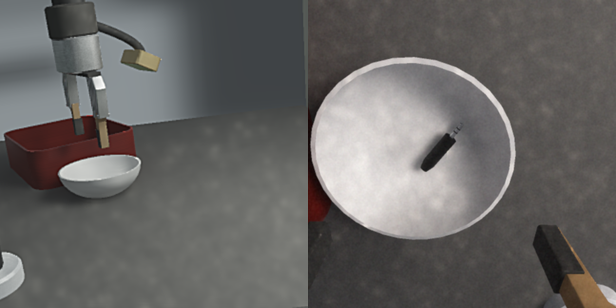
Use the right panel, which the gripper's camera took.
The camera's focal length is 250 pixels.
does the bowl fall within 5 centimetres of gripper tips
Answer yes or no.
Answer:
No.
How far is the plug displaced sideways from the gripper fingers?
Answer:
Right by 0.5 centimetres.
